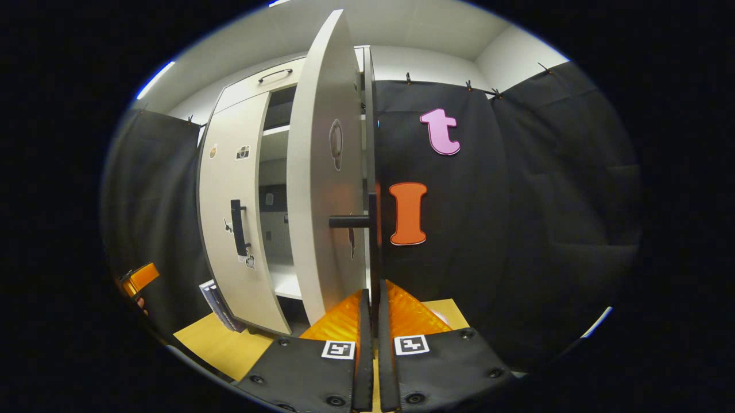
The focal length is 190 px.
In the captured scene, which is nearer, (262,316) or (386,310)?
(386,310)

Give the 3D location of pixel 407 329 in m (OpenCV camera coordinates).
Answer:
(0.020, 0.071, 0.077)

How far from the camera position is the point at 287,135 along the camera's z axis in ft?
1.055

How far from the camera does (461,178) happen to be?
63.4 cm

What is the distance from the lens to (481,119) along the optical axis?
61.2 centimetres

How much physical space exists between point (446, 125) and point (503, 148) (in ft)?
0.969

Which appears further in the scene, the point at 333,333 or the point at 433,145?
the point at 433,145

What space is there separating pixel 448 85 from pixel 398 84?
245 mm

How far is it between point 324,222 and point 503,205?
2.605 feet

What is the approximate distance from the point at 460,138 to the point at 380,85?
16.80 inches

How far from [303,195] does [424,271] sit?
69.7 cm

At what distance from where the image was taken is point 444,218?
649 millimetres

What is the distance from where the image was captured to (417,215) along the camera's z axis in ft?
2.141

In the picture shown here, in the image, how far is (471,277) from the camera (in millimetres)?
658

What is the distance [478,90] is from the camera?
0.601m

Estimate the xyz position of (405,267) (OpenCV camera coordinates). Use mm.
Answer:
(141, 246, 674)

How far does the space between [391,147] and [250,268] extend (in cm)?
61.4

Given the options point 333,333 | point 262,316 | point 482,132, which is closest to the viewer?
point 333,333

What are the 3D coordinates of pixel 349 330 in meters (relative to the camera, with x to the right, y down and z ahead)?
(-0.010, 0.072, 0.079)

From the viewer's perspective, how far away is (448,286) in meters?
0.667

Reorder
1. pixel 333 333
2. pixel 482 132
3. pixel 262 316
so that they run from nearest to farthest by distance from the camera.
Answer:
pixel 333 333, pixel 262 316, pixel 482 132

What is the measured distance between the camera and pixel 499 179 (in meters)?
0.623

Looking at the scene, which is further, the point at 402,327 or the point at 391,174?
the point at 391,174
